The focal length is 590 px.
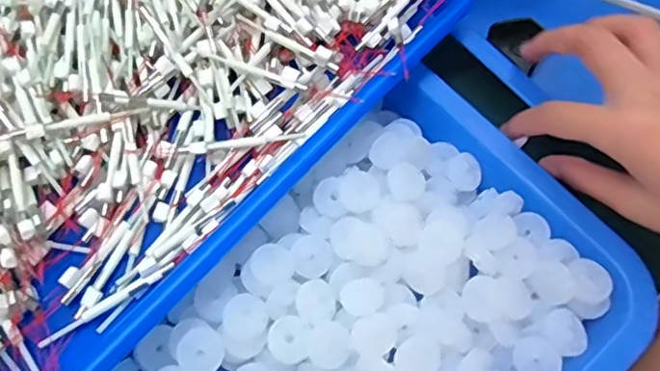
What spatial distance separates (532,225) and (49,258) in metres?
0.242

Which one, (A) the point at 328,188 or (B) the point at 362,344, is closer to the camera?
(B) the point at 362,344

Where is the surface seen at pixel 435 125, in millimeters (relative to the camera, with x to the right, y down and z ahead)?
(62, -36, 350)

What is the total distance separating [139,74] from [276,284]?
0.135 meters

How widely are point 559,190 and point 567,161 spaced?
0.067ft

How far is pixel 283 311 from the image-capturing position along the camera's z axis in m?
0.294

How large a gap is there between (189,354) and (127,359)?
40 millimetres

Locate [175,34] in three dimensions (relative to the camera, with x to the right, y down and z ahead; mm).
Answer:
(-83, -81, 308)

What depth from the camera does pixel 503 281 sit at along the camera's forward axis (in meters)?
0.304

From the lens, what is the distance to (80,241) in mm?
289

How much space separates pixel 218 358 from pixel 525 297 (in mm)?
151

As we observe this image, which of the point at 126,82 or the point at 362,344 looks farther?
the point at 126,82

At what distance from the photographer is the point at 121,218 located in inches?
11.59

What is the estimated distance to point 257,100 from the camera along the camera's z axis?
315mm

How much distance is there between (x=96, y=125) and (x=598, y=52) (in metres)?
0.255

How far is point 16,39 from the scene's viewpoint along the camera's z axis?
30.9 cm

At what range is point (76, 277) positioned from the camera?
0.278 m

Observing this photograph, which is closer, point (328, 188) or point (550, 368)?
point (550, 368)

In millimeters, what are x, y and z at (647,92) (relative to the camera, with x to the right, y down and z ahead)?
(148, -44, 274)

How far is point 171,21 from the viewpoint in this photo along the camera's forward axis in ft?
1.030

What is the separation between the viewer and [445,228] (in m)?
0.307
